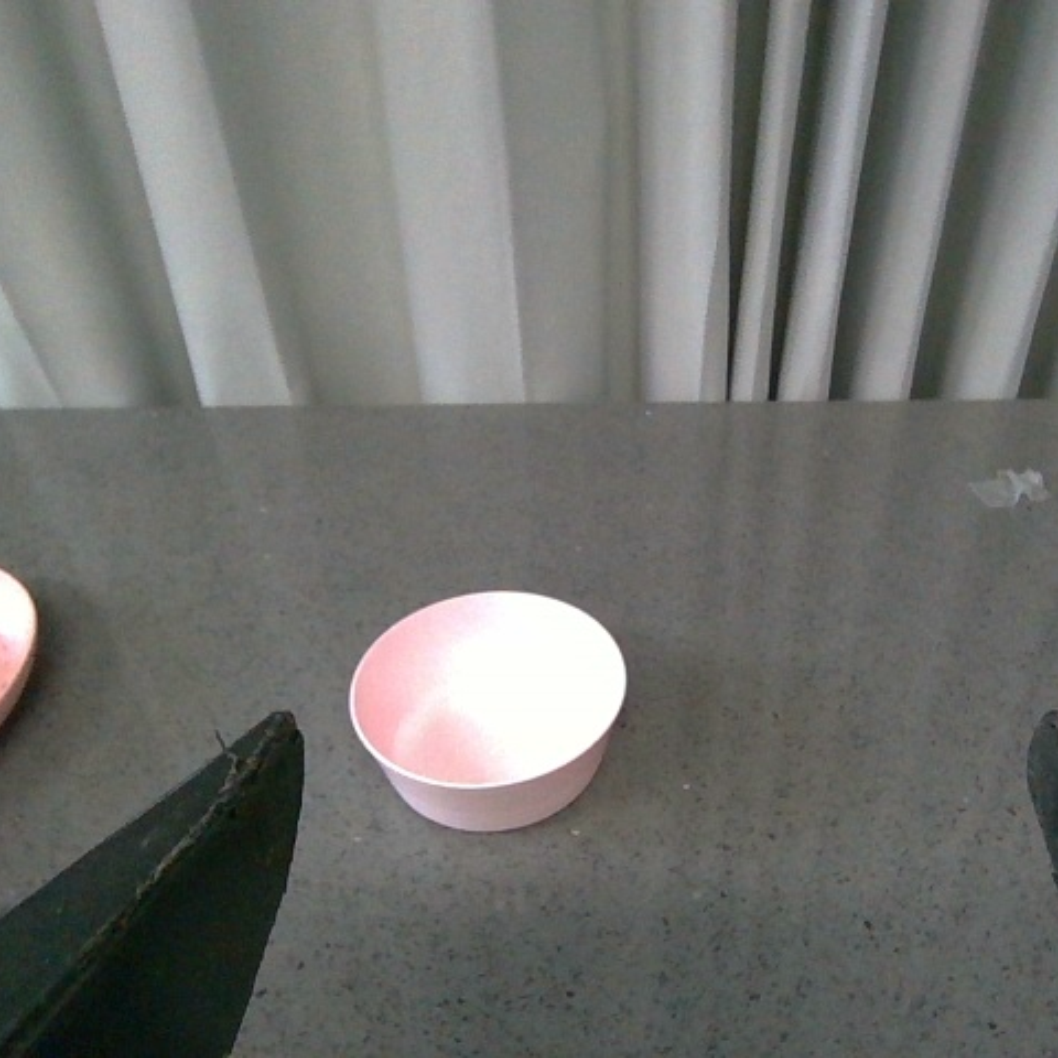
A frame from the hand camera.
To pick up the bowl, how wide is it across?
0.116 metres

